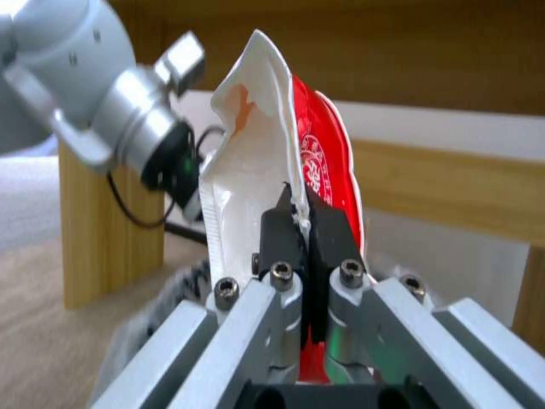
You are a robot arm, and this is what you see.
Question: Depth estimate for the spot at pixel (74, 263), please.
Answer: about 32.5 inches

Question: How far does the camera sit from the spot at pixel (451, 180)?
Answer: about 16.9 inches

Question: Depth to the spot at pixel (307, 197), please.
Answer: about 5.2 inches

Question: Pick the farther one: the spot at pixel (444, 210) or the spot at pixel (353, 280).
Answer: the spot at pixel (444, 210)

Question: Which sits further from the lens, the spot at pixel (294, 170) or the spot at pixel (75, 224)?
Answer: the spot at pixel (75, 224)

